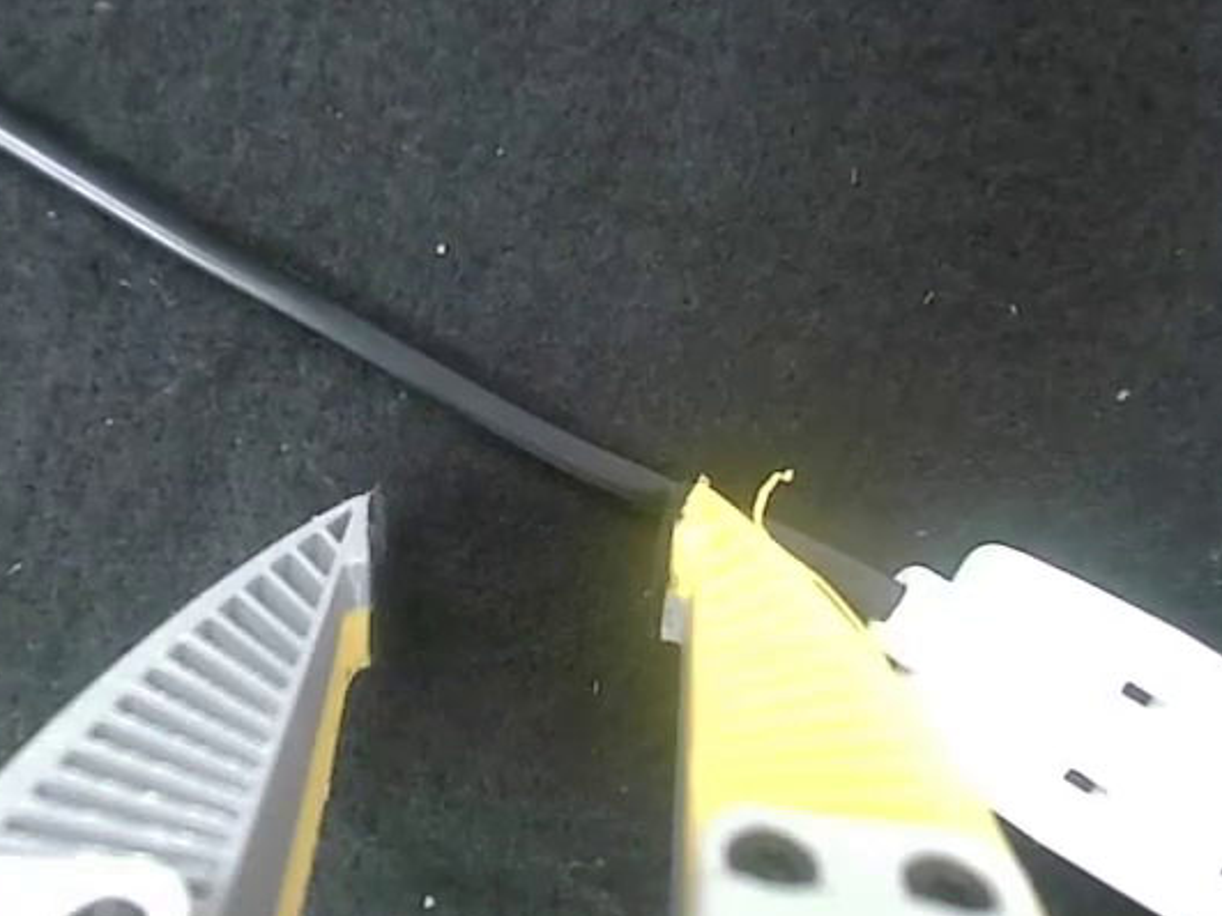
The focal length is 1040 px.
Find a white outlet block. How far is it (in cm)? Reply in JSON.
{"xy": [1094, 728], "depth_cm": 11.8}
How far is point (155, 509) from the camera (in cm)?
12.5
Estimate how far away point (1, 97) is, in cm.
12.1
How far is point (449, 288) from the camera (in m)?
0.126
